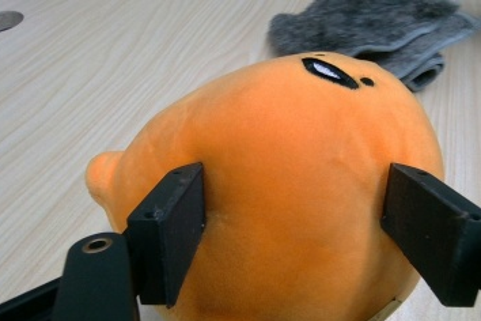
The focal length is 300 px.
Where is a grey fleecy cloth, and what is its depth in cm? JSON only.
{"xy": [394, 33], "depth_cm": 23.3}
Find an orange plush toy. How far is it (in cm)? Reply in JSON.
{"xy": [298, 127], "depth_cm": 8.6}
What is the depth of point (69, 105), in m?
0.242
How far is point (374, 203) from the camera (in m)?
0.092
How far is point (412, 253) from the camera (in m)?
0.080
